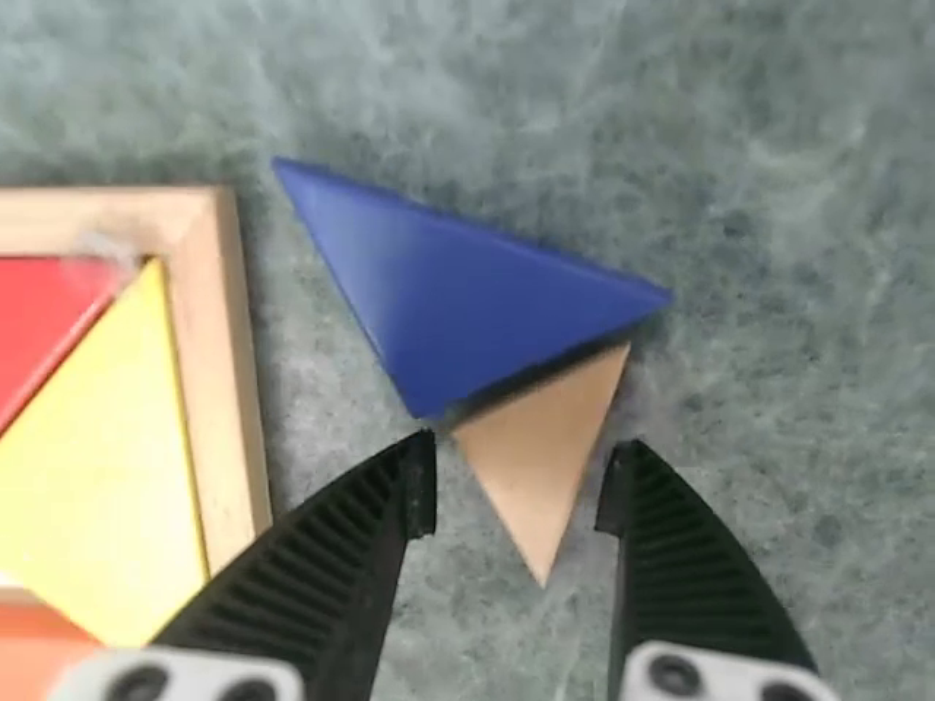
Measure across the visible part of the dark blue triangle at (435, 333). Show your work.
Physical size ≈ 3.4 cm
Opposite edges: (409, 409), (473, 224)
Size in the image = √((473 − 409)² + (409 − 224)²) = 196 px
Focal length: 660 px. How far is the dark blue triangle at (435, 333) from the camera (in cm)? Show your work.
Depth = focal length × physical size ÷ size in the image = 660 × 3.4 ÷ 196 = 11.4 cm
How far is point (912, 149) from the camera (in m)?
0.106
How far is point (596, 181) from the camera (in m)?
0.110
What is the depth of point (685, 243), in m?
0.112
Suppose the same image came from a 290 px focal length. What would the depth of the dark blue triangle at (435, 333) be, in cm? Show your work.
Depth = focal length × physical size ÷ size in the image = 290 × 3.4 ÷ 196 = 5.0 cm
